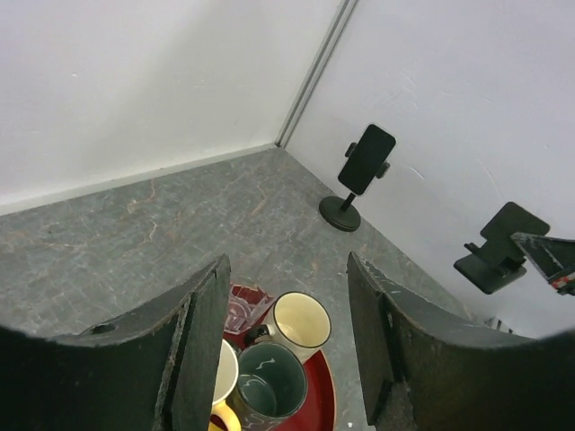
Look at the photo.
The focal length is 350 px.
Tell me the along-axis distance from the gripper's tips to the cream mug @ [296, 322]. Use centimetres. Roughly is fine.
12
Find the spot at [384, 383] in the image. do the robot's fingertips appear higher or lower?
higher
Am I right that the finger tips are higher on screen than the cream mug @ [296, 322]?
yes
